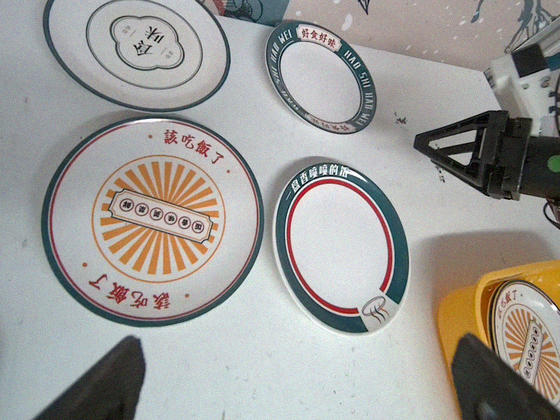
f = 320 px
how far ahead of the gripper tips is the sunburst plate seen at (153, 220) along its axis approximately 17.9cm
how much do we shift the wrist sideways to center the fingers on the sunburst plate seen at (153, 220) left: 12.6cm
